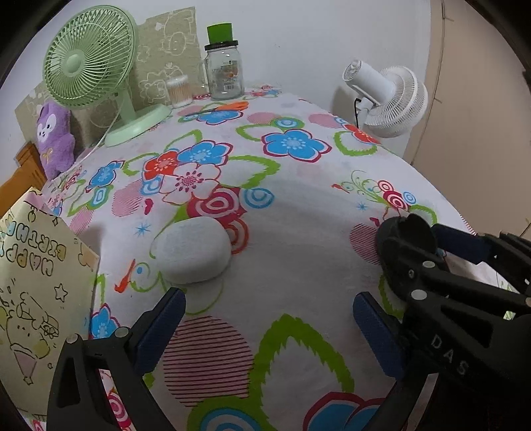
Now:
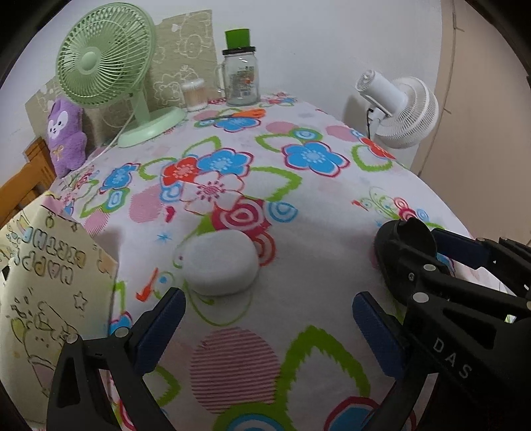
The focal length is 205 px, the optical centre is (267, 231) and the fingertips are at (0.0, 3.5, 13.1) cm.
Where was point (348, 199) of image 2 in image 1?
[328, 183]
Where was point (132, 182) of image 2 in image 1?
[116, 179]
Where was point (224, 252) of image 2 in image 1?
[194, 239]
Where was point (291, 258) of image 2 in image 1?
[265, 244]
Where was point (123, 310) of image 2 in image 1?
[103, 302]
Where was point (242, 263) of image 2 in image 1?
[214, 249]
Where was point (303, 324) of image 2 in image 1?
[278, 312]
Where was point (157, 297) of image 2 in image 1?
[133, 288]
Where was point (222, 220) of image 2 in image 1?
[198, 209]
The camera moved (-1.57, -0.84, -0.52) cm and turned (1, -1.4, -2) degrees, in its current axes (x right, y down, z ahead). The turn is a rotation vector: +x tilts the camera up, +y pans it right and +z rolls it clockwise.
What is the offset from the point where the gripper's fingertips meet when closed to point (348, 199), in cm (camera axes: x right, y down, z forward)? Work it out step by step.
Match in image 1: (328, 183)
Lens distortion: too large to triangulate
Depth ≈ 18.5 cm
Right of the camera ≈ 7.8 cm
Down from the camera ≈ -3.1 cm
Offset = (right, down, depth) − fingertips = (7.8, -3.1, 18.5) − (0.0, 3.5, 13.1) = (7.8, -6.6, 5.4) cm
If I closed now, would that point be between the fingertips? no
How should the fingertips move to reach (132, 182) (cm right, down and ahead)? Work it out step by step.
Match in image 1: (116, 179)
Lens distortion: too large to triangulate
Depth ≈ 22.9 cm
Right of the camera ≈ -18.4 cm
Down from the camera ≈ -6.7 cm
Offset = (right, down, depth) − fingertips = (-18.4, -6.7, 22.9) − (0.0, 3.5, 13.1) = (-18.4, -10.2, 9.8) cm
If I closed now, would that point be between the fingertips? no
